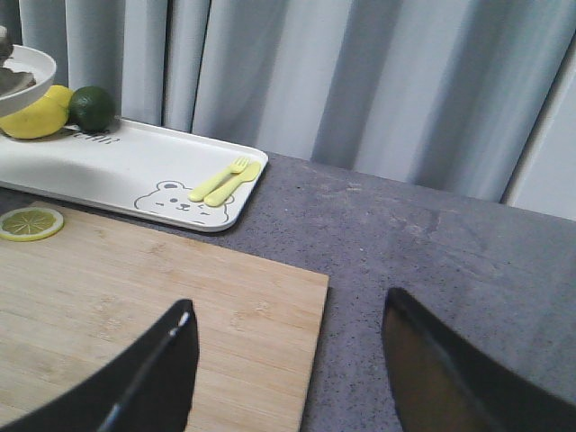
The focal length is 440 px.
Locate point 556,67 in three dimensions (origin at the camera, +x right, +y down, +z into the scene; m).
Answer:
(0.388, -0.197, 0.639)

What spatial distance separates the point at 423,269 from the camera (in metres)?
0.520

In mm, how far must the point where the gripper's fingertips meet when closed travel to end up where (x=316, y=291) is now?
309

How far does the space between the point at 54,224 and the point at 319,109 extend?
17.84 inches

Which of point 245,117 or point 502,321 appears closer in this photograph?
point 502,321

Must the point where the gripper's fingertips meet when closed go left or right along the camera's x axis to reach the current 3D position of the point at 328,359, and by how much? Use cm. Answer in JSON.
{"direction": "right", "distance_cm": 3.3}

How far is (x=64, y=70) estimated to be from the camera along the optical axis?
2.725 feet

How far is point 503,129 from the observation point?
69.5 centimetres

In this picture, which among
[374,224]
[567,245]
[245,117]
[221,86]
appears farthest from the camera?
[245,117]

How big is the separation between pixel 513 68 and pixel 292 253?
1.481 feet

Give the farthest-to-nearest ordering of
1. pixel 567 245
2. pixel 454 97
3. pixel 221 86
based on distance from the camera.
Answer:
pixel 221 86 > pixel 454 97 > pixel 567 245

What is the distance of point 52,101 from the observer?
631mm

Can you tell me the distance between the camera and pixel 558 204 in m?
0.713

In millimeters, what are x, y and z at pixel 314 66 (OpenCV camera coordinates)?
(48, -226, 721)

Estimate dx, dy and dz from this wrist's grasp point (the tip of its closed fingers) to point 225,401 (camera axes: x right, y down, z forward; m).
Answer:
(-0.043, 0.100, 0.184)

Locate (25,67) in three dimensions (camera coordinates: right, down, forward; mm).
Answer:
(-267, -143, 460)

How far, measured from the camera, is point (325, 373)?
1.168 ft

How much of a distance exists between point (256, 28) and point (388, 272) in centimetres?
46.1

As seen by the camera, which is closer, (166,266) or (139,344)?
(139,344)

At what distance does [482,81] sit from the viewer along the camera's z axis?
0.695 metres

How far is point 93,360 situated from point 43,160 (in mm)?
363

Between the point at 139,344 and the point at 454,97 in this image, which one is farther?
the point at 454,97

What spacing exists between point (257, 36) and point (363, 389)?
588 millimetres

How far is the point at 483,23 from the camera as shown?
64.9 cm

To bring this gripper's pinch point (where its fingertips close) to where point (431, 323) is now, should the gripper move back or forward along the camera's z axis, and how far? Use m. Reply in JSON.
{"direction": "back", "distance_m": 0.024}

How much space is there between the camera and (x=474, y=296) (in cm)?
48.9

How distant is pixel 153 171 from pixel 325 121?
0.302 metres
